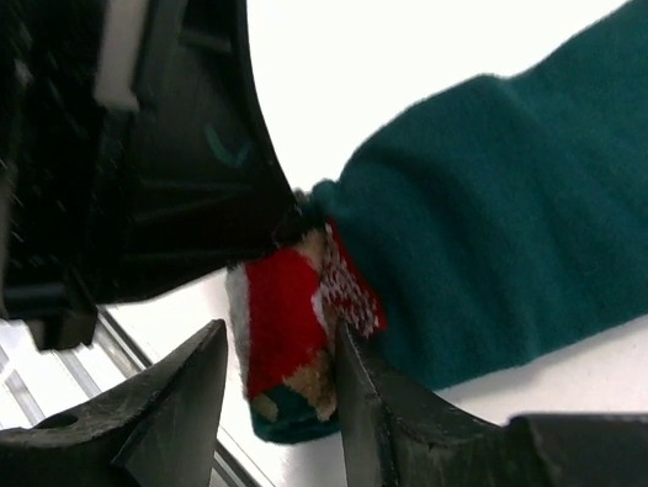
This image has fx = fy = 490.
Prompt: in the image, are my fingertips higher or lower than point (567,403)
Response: higher

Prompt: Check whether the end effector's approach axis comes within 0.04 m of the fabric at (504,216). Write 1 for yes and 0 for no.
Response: 0

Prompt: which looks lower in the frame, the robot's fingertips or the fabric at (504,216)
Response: the robot's fingertips

